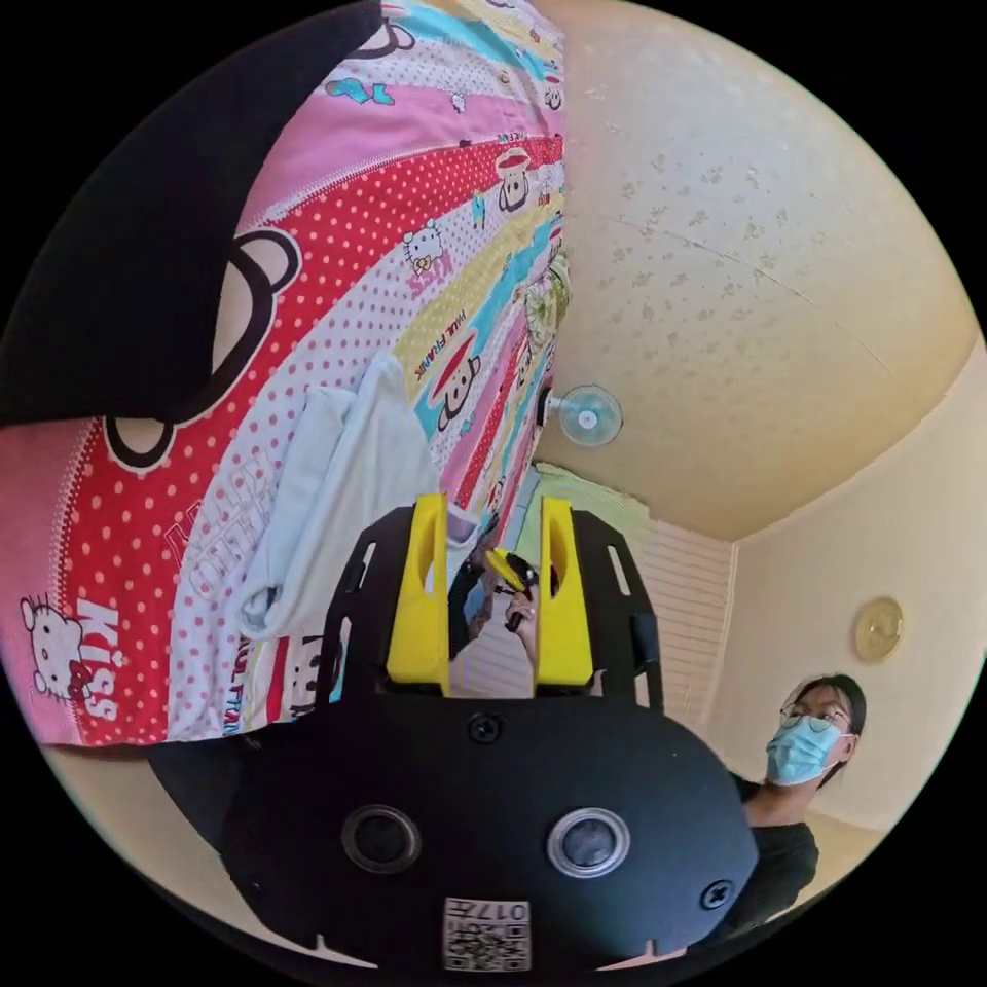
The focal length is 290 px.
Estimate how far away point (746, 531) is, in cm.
226.6
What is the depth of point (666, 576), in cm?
246.8
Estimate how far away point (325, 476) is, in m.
0.27
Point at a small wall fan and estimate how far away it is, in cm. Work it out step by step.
Position in the image: (588, 415)
Opposite edges: (567, 437), (594, 384)
Apparent size = sqrt((594 - 567)^2 + (437 - 384)^2) = 59 px
Physical size ≈ 31.7 cm
Depth = focal length * physical size / apparent size = 290 * 31.7 / 59 = 155.8 cm
